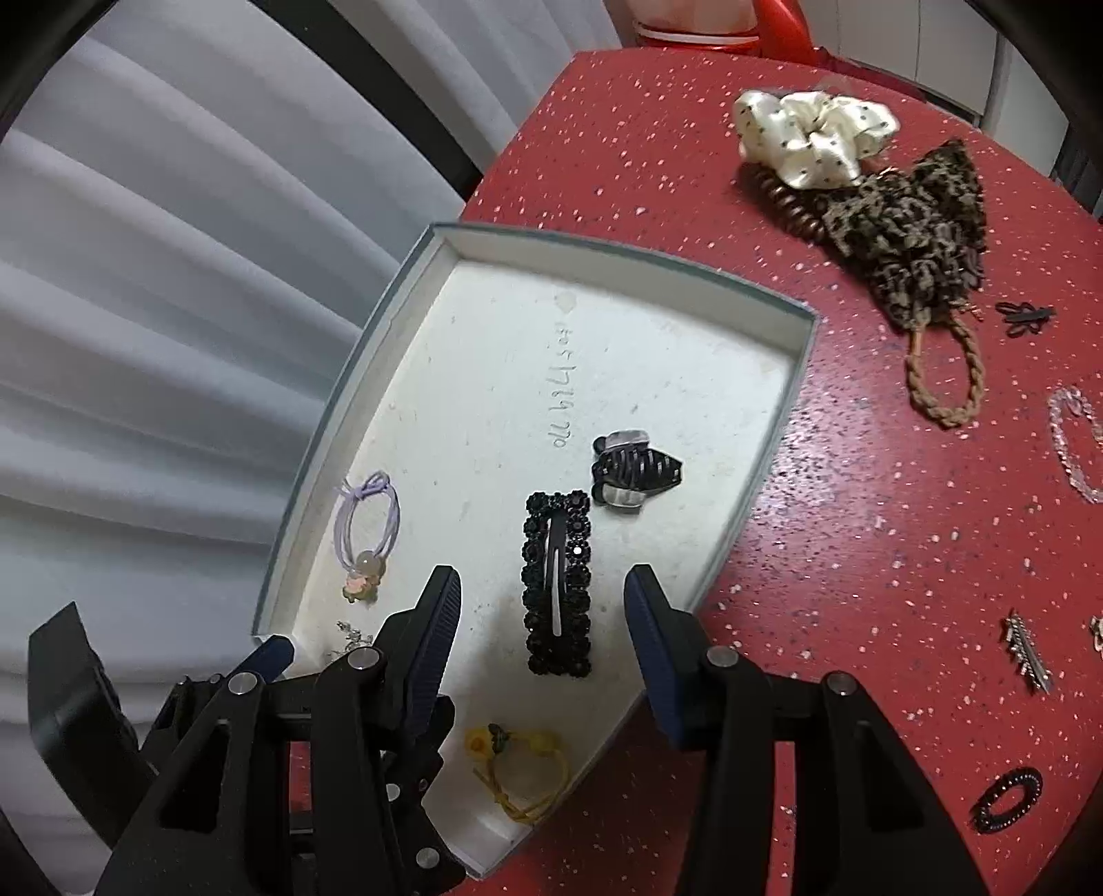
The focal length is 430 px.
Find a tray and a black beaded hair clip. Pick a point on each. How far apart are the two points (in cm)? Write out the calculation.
Tray: at (507, 347), depth ≈ 20.9 cm
Black beaded hair clip: at (557, 527), depth ≈ 17.6 cm
Difference in the image plane ≈ 9.0 cm
Depth difference = 20.9 − 17.6 = 3.3 cm
Straight-line distance = √(difference in the image plane² + depth difference²) = √(9.0² + 3.3²) = 9.6 cm
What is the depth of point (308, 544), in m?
0.24
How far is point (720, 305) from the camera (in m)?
0.16
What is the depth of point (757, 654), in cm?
14.2
